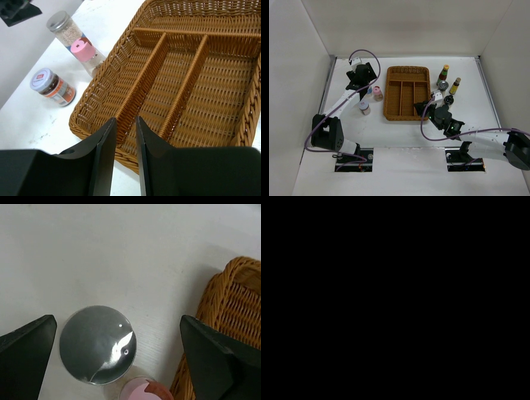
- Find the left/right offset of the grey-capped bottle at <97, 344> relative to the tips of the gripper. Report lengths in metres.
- Left: 0.015m
